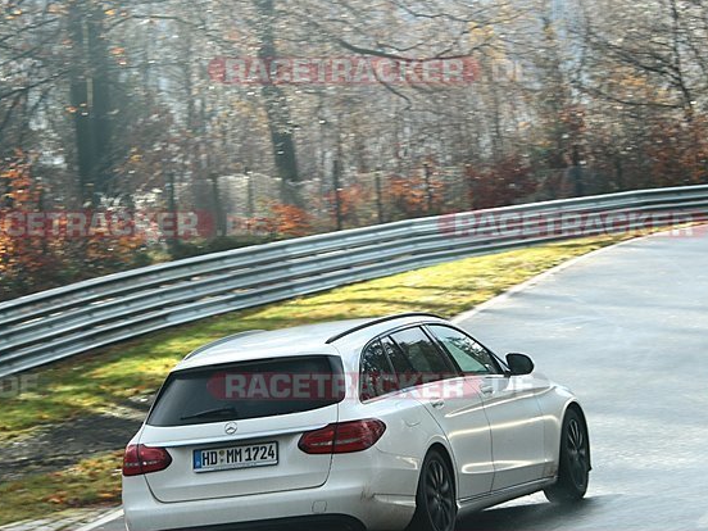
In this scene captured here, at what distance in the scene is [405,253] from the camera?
51.1 meters

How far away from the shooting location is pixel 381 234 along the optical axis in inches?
1978

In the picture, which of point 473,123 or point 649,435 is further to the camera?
point 473,123

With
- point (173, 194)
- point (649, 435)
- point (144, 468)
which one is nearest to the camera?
point (144, 468)

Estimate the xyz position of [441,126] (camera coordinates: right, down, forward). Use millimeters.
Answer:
(2252, -3567, 72917)

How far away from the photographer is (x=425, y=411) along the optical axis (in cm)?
1720

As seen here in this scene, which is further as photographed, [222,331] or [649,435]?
[222,331]

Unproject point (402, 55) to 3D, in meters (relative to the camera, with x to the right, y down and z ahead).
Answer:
(1.18, -5.15, 69.92)

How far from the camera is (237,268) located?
44.7 meters

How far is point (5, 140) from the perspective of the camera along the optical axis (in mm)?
57880

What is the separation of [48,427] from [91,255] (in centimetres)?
1732

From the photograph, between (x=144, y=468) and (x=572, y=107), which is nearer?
(x=144, y=468)

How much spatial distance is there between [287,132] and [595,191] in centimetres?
830

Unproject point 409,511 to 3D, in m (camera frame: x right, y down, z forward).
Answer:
(0.32, 1.42, 16.47)

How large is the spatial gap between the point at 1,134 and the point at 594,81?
2605 cm

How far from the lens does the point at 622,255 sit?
1994 inches

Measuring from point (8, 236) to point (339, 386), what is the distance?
30405 millimetres

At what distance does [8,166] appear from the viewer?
5394 cm

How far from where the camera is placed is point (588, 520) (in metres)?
18.9

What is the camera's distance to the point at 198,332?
4077cm

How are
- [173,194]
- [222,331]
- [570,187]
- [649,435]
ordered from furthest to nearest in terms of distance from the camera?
[570,187] → [173,194] → [222,331] → [649,435]

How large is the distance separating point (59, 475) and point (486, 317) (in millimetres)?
13878

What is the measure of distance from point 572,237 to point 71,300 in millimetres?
20452
